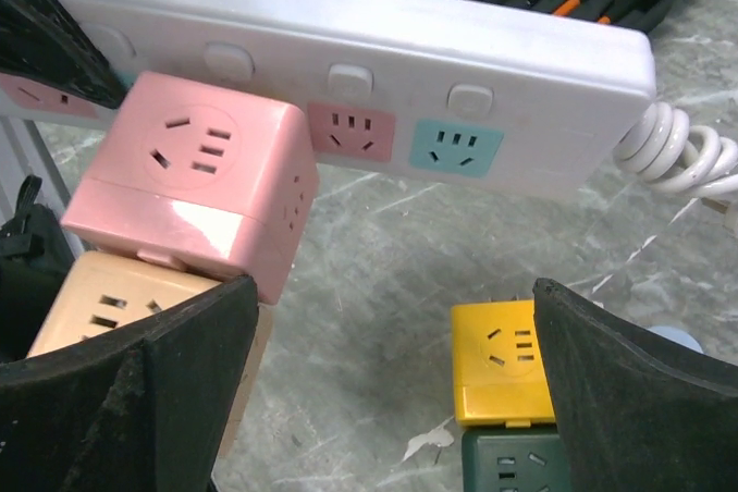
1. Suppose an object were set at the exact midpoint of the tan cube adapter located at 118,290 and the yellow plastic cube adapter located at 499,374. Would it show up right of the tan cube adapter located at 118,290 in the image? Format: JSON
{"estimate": "yes"}
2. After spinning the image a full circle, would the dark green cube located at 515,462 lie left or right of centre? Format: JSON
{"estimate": "right"}
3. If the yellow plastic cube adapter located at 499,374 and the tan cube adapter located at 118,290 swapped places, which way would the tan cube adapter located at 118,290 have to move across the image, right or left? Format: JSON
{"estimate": "right"}
